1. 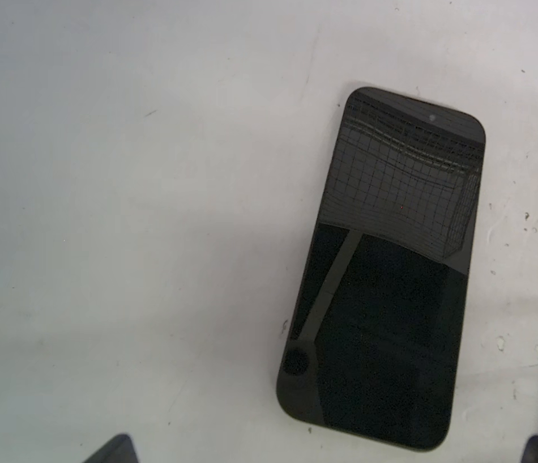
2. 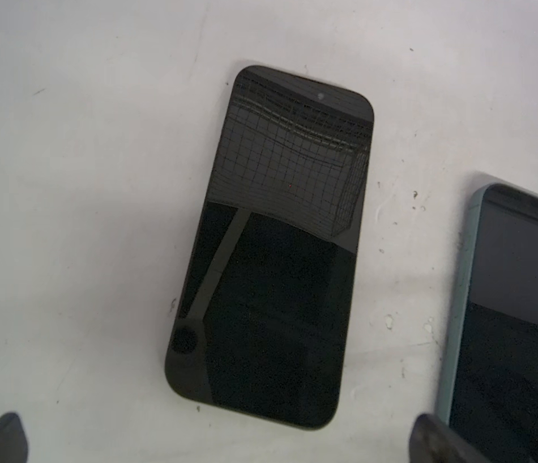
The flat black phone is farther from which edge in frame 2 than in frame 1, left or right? right
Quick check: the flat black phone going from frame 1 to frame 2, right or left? left
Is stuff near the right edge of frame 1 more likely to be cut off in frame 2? no
